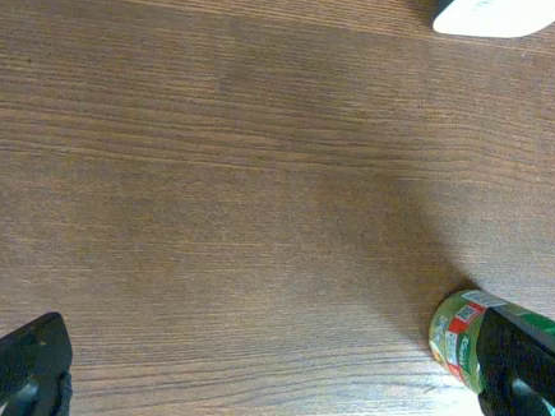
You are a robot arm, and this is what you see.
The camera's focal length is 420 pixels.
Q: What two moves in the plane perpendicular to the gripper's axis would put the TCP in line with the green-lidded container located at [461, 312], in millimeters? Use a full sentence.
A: The sideways and vertical offset from the gripper's axis to the green-lidded container located at [461, 312] is 131 mm to the right and 136 mm down.
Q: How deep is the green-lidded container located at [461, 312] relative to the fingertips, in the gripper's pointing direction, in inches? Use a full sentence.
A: Counting only the direction the gripper points, the green-lidded container located at [461, 312] is ahead of the jaw tips by 6.0 in.
